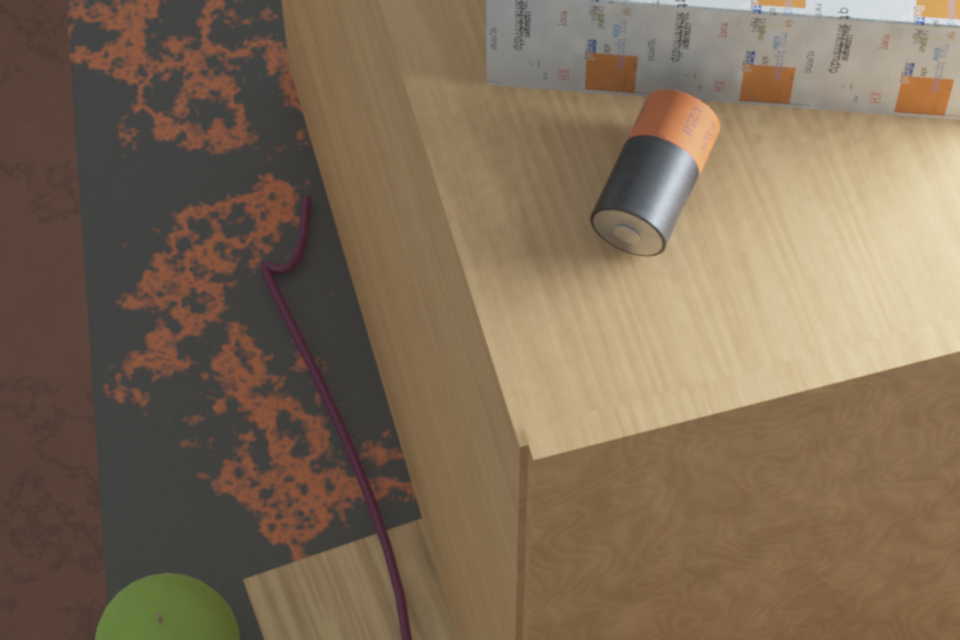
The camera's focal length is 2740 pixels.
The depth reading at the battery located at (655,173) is 1.09 metres.
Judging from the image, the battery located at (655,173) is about 0.07 metres long.
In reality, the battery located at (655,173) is 0.03 metres wide.
